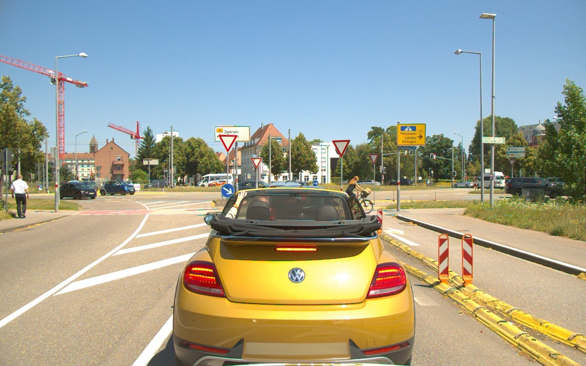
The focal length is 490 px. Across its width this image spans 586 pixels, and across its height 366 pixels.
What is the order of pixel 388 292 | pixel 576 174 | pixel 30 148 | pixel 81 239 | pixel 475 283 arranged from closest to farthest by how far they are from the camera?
pixel 388 292, pixel 475 283, pixel 81 239, pixel 576 174, pixel 30 148

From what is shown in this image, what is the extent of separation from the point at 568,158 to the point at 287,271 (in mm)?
23769

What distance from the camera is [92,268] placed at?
899 cm

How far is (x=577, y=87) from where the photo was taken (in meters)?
23.1

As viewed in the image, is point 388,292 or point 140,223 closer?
point 388,292

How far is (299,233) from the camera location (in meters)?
3.55

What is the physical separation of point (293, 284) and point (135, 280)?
5028 millimetres

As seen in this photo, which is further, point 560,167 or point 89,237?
point 560,167

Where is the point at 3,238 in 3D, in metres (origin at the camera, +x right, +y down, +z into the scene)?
(-8.91, 1.69, 14.90)

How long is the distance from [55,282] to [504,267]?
304 inches

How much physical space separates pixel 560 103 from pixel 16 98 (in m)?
35.4

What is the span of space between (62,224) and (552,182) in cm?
2245

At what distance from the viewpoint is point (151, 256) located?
33.7 feet

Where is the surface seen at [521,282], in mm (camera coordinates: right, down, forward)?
(3482, 1526, 7683)

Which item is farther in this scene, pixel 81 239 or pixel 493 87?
pixel 493 87

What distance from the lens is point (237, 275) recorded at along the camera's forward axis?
3295 millimetres

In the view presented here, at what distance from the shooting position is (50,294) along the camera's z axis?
6832 mm

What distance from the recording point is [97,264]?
30.7 feet

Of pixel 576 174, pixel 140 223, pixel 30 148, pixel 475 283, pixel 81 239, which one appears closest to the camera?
pixel 475 283

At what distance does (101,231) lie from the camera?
16193mm

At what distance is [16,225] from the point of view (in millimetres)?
18197

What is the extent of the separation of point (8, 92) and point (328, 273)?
129 ft

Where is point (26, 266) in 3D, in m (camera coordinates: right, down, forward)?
(-5.14, 1.56, 9.34)
